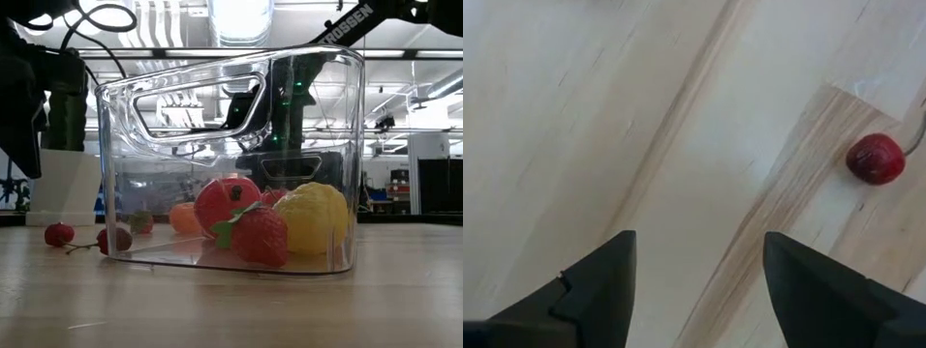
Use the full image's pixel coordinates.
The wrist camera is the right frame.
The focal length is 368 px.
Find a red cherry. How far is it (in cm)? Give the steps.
Location: (874, 155)
Edge pixels: (858, 178), (895, 141)
Span in the image = sqrt((895 - 858)**2 + (178 - 141)**2) = 52 px
Real span ~ 2.2 cm
Depth = focal length * real span / span in the image = 368 * 2.2 / 52 = 15.6 cm
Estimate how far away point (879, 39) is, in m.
0.174
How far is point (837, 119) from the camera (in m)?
0.175
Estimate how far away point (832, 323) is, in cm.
7.0
